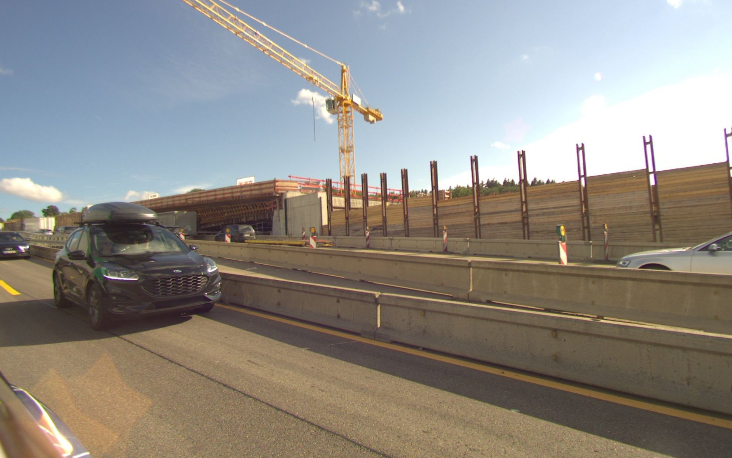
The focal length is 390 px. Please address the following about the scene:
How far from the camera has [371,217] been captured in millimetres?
31386

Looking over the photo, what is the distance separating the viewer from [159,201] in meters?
55.6

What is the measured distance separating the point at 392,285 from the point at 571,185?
667 inches

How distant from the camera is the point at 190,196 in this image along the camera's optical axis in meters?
49.8

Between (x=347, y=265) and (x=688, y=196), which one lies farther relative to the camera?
(x=688, y=196)

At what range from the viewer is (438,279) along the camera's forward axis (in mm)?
8708

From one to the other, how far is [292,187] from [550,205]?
82.8 ft

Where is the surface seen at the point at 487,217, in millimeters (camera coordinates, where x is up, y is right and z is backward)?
(722, 7746, -25296)

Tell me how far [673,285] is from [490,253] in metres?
14.0

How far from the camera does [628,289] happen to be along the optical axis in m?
6.00

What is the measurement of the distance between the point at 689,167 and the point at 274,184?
31.6 m

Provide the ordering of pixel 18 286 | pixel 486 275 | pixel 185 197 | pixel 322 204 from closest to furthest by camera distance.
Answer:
pixel 486 275
pixel 18 286
pixel 322 204
pixel 185 197

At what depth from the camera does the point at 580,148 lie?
72.1 feet

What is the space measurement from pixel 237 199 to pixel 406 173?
2182 centimetres

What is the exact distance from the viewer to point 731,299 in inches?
202

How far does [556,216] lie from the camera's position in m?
22.7

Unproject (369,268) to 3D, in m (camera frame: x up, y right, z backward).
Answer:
(-1.03, 0.09, -10.60)

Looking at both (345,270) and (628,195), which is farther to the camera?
(628,195)

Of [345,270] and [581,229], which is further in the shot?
[581,229]

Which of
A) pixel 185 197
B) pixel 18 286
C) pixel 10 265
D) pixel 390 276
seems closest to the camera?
pixel 390 276

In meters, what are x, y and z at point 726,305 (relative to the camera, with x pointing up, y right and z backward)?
(-0.97, 4.70, -5.20)

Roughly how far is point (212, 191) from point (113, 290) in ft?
142

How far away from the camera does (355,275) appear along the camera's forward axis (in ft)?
36.2
